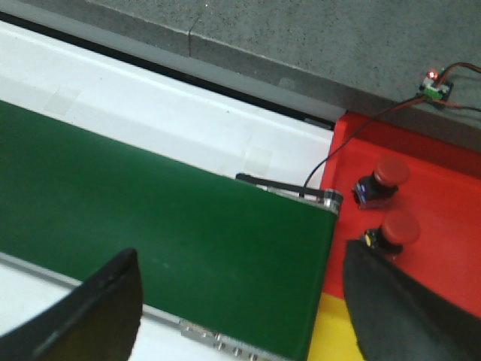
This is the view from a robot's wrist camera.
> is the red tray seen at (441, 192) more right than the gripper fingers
yes
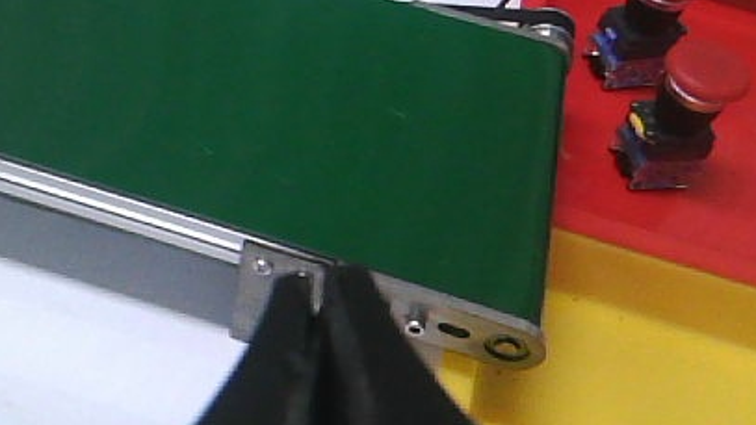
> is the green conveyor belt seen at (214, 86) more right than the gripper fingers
no
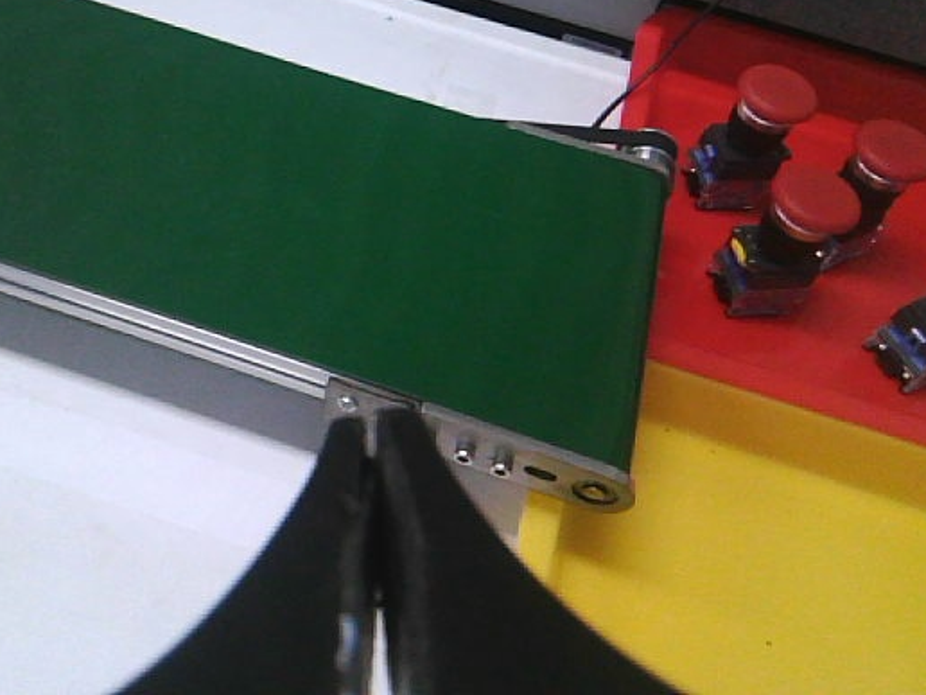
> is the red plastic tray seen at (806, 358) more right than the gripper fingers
yes
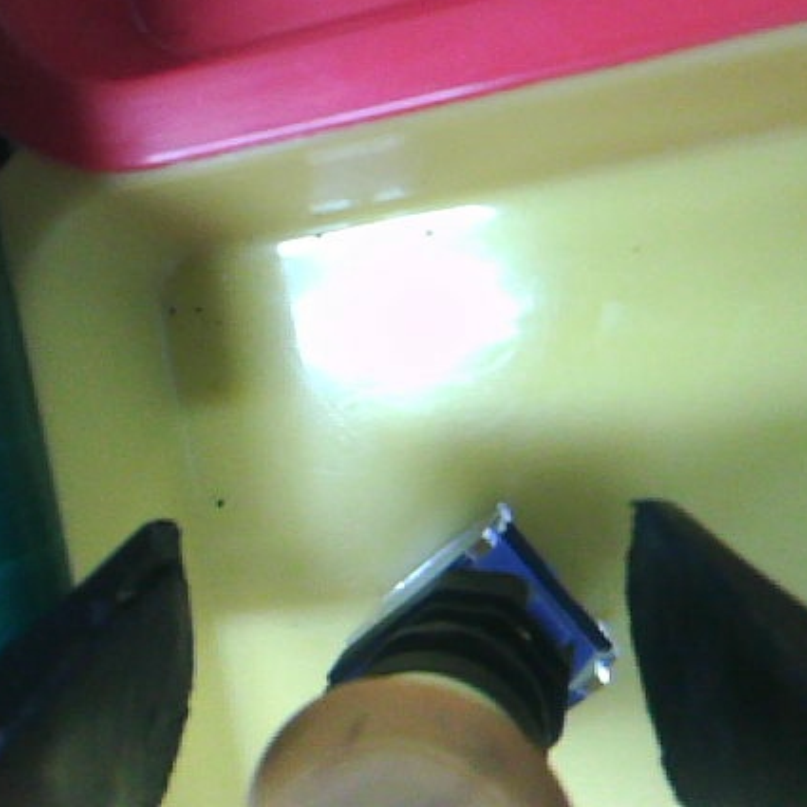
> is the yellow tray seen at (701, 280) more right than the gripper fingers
yes
